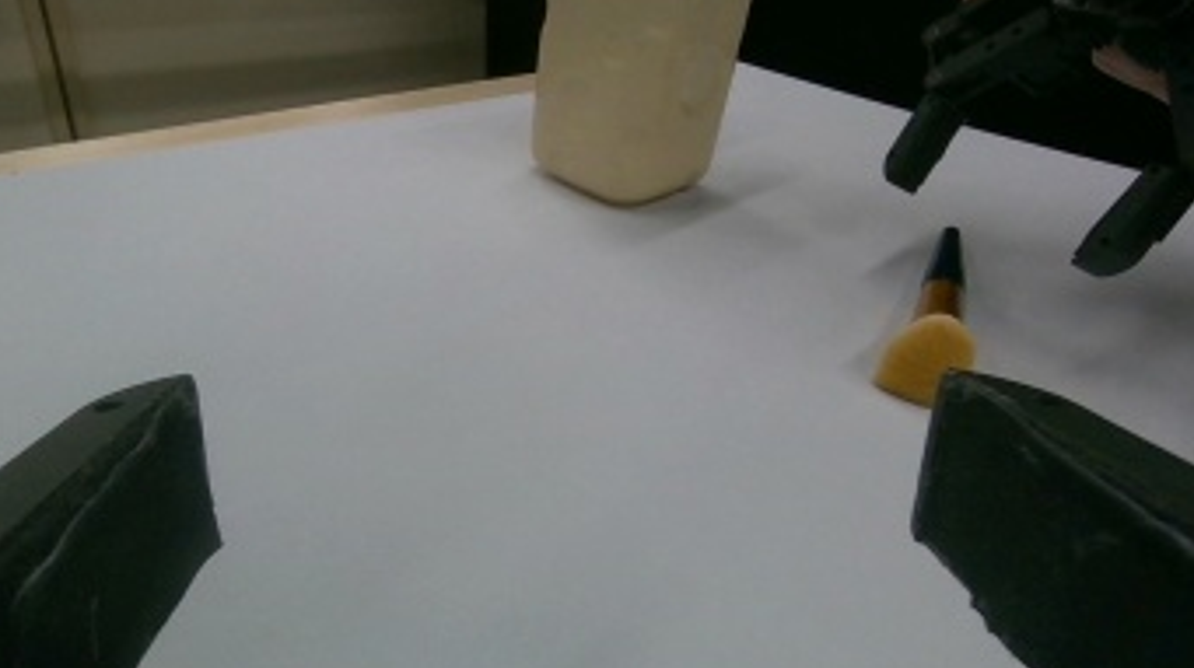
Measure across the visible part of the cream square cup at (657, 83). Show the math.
Physical size ≈ 9.6 cm
Edge pixels: (537, 70), (725, 91)
Size in the image = √((725 − 537)² + (91 − 70)²) = 189 px
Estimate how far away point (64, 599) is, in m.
0.063
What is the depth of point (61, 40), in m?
1.307
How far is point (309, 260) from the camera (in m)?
0.326
